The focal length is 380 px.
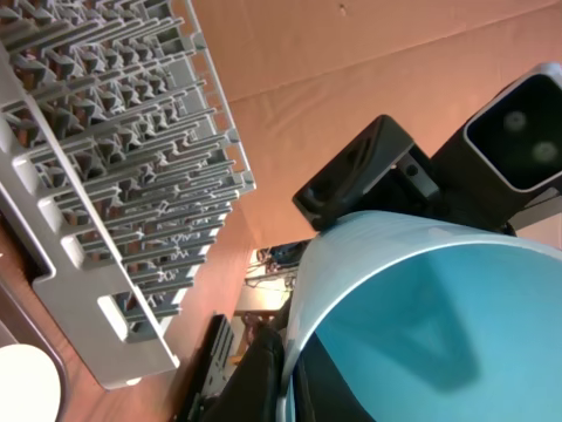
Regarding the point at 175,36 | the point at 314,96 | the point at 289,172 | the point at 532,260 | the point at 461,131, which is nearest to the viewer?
the point at 532,260

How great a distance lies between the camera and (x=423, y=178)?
0.20 metres

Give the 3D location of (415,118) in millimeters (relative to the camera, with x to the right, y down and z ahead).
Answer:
(308, -211, 872)

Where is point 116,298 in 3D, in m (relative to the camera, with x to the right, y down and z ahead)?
(-0.169, 0.090, 0.390)

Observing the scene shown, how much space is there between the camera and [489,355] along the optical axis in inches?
4.48

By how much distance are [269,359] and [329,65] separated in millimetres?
852

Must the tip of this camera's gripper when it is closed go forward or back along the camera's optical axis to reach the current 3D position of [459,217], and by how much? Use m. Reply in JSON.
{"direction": "forward", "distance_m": 0.097}

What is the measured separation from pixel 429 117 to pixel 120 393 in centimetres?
80.0

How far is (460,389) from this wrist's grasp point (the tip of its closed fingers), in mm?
67

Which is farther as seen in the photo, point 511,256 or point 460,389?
point 460,389

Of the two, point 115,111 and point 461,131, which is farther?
point 115,111

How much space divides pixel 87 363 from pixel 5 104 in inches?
10.86

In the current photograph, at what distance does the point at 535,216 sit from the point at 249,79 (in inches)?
29.00

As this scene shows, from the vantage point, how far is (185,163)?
656 mm

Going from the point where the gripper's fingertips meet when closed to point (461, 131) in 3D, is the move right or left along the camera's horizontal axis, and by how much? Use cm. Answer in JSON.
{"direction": "right", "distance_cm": 9.2}

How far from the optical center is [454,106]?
84.8cm

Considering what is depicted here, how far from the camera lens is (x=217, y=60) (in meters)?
0.87

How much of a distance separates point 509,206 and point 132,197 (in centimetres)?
48.3

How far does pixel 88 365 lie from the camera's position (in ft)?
1.35

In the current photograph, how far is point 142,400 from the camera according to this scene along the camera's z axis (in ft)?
1.60

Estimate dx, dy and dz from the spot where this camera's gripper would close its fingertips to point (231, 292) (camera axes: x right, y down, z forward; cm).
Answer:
(-10.9, 14.6, 74.9)

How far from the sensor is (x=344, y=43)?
820 millimetres

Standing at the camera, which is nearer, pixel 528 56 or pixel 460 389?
pixel 460 389

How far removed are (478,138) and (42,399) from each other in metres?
0.32

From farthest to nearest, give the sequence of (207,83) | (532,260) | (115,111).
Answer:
(207,83) > (115,111) > (532,260)

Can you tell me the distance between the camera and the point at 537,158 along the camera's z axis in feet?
0.57

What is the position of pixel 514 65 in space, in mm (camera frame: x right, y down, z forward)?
(495, -309, 799)
